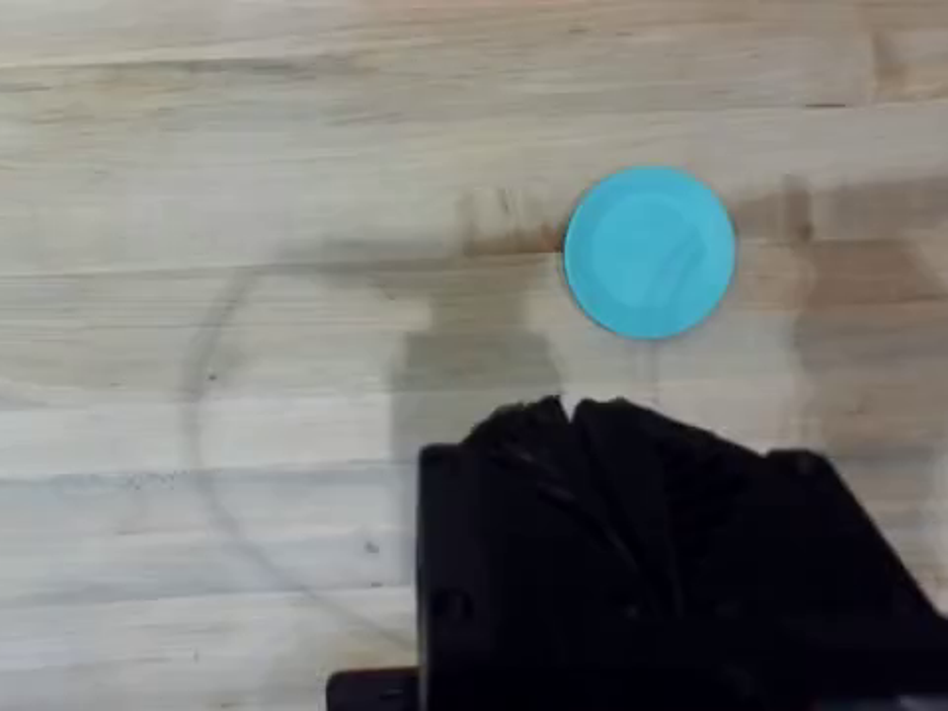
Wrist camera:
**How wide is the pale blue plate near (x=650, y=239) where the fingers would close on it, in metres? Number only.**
0.113

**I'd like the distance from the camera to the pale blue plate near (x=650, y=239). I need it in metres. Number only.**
0.487

